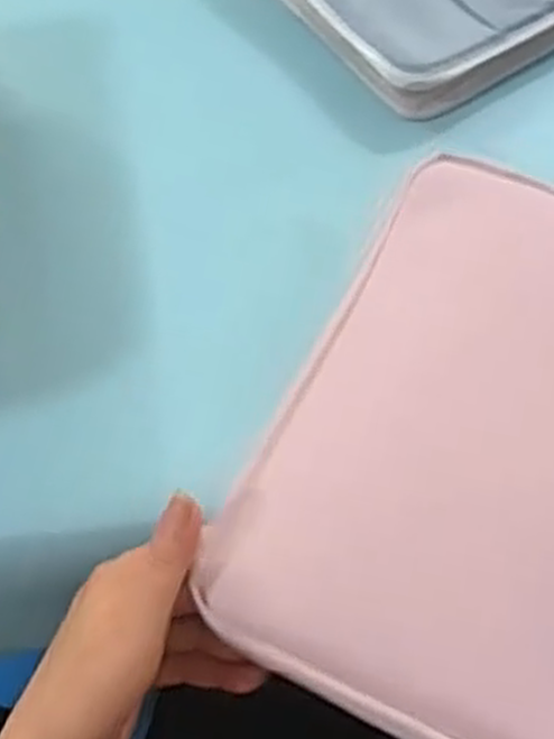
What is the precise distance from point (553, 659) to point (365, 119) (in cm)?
34.4

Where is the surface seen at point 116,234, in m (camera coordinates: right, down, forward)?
(-0.097, -0.083, 0.554)

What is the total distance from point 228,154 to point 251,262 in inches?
3.34

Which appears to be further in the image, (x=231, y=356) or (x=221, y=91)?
(x=221, y=91)

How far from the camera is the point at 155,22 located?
636mm

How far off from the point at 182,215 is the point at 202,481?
16.5 centimetres

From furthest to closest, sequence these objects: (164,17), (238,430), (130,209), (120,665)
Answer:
1. (164,17)
2. (130,209)
3. (238,430)
4. (120,665)

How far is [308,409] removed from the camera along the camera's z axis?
1.480 ft

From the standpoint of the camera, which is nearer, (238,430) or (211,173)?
(238,430)

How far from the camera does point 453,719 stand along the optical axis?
15.65 inches

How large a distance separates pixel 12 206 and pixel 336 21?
0.237 meters

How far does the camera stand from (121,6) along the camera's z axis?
0.644 meters

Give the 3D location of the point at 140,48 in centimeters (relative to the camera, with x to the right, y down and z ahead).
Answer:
(-9.7, -22.7, 62.3)

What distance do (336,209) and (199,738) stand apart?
1.143ft

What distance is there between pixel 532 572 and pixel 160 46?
43.4cm

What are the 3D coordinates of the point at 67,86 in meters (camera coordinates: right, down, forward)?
(-0.142, -0.193, 0.608)

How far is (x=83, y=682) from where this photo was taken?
15.42 inches

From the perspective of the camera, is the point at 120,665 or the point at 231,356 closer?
the point at 120,665

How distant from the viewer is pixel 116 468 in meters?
0.504

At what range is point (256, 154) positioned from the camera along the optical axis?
22.56 inches

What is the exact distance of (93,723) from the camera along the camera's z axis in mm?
393

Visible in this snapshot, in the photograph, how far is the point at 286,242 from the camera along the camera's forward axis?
544 mm

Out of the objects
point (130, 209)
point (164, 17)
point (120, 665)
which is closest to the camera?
point (120, 665)
